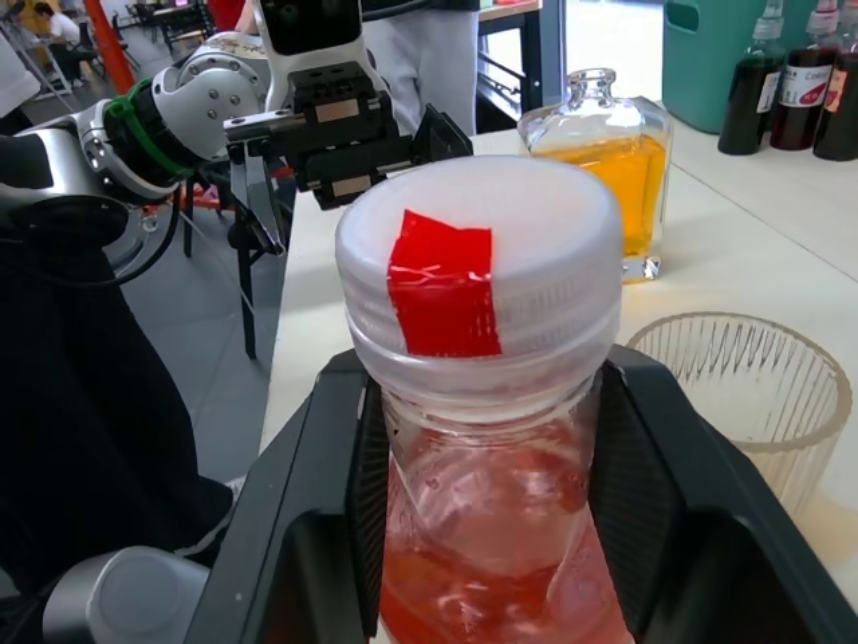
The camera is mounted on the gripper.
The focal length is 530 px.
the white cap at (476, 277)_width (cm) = 3.4
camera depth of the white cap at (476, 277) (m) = 0.056
